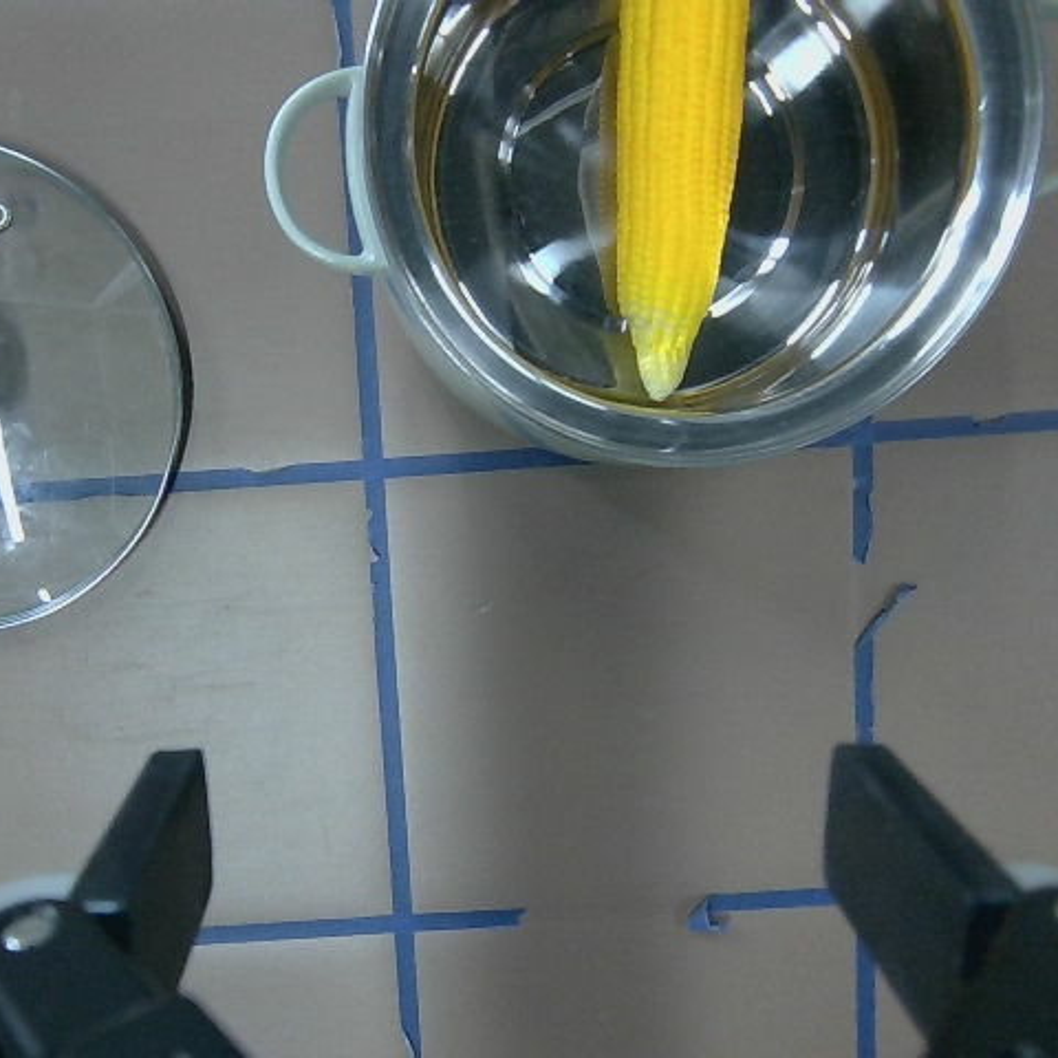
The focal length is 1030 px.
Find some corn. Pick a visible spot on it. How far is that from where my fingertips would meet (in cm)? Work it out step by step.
Where the fingertips would meet: at (515, 775), depth ≈ 15.9 cm
Corn: at (679, 45), depth ≈ 37.3 cm
Ahead = object depth − fingertip depth = 37.3 − 15.9 = 21.4 cm
Right of the fingertips ≈ 7.5 cm
Down from the fingertips ≈ -21.3 cm
Straight-line distance = √(ahead² + right² + down²) = √(21.4² + 7.5² + (-21.3)²) = 31.1 cm
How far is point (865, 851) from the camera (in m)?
0.132
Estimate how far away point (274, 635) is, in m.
0.517
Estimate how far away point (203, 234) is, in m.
0.495
